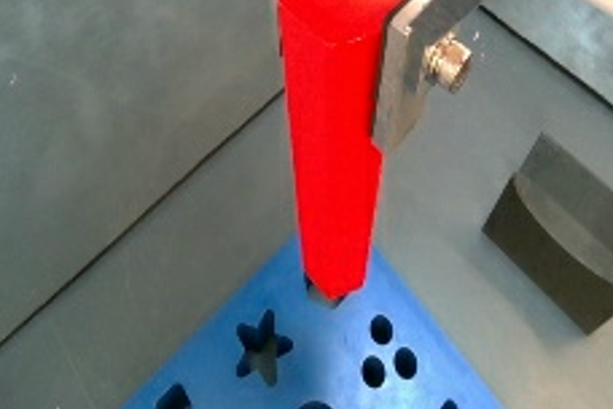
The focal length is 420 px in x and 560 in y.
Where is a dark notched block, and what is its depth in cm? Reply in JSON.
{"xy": [571, 227], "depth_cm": 44.1}
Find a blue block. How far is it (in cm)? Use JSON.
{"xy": [353, 394], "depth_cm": 31.9}
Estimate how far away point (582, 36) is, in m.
0.52
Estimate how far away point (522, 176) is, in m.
0.47
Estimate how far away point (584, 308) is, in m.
0.39
